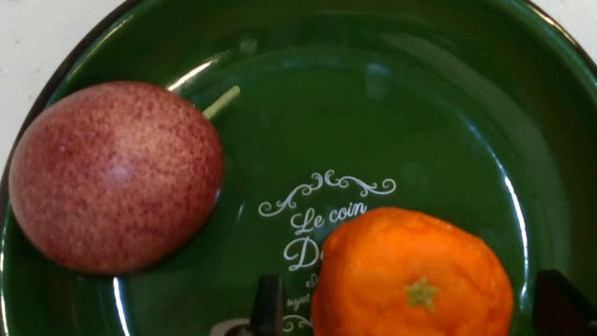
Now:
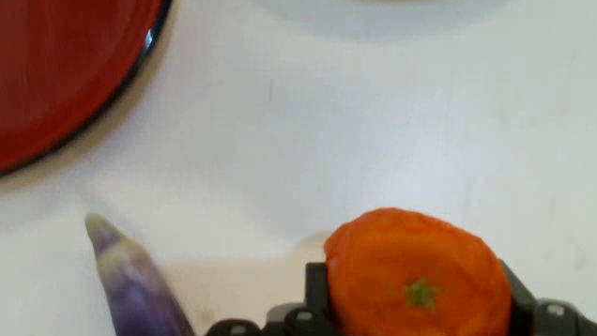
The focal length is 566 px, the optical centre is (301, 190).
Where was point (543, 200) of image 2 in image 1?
out of view
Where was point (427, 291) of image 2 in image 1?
moved
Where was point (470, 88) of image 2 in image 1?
out of view
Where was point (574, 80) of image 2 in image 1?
out of view
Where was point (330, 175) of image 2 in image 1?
out of view
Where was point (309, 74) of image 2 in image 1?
out of view
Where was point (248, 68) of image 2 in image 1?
out of view
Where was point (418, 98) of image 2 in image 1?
out of view
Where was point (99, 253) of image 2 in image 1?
out of view
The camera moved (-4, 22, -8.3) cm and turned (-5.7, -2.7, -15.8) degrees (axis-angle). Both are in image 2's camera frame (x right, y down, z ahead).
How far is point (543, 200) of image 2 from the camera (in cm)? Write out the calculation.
Match in image 1: out of view, so can't triangulate
Estimated depth ≈ 28.9 cm
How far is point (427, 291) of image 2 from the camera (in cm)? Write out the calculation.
Match in image 1: it moved, so can't triangulate
Estimated depth ≈ 15.0 cm
